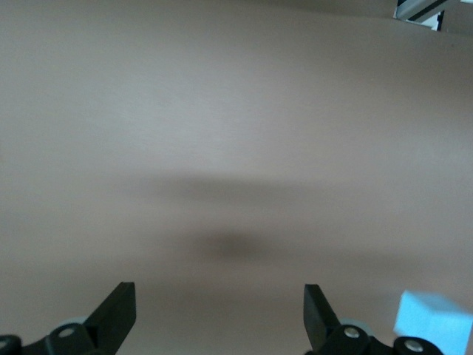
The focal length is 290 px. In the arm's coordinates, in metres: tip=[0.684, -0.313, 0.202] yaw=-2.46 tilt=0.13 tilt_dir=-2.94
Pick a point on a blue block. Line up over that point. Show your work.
Blue block: pixel (431, 317)
Going straight down, the gripper lands at: (212, 204)
Gap right in the image ≈ 0.279 m
Gap up in the image ≈ -0.151 m
Image right, in the arm's axes = (cos(yaw), sin(yaw)) = (cos(-2.46), sin(-2.46)) = (-0.777, -0.630)
Image up, in the arm's axes = (-sin(yaw), cos(yaw)) = (0.630, -0.777)
Move = gap right × image right + gap up × image up = 0.279 × (-0.777, -0.630) + (-0.151) × (0.630, -0.777) = (-0.312, -0.058) m
New position = tip + move = (0.684, -0.313) + (-0.312, -0.058) = (0.372, -0.371) m
Length of the move = √((-0.312)² + (-0.058)²) = 0.317 m
Lined up before moving (within 0.02 m)? 0.317 ≥ 0.02, so no
